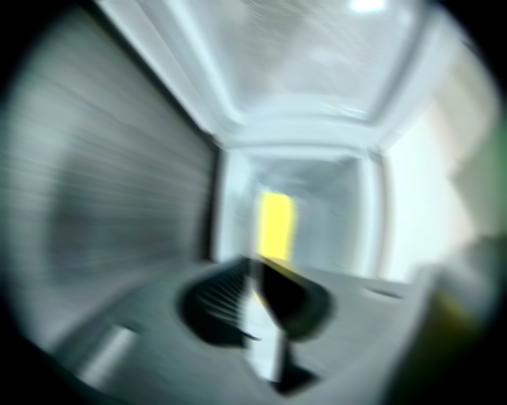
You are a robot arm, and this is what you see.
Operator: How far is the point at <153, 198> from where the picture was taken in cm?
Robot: Roughly 9.1 cm
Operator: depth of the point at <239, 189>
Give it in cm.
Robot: Roughly 17.5 cm
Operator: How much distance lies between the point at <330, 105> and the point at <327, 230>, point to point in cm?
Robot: Roughly 28.2 cm
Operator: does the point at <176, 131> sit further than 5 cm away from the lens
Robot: Yes
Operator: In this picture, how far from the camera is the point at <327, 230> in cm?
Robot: Roughly 27.8 cm
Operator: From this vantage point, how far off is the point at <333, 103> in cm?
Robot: Roughly 8.4 cm
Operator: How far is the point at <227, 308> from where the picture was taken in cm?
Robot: Roughly 7.2 cm
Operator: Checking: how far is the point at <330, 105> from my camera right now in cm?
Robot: Roughly 8.8 cm
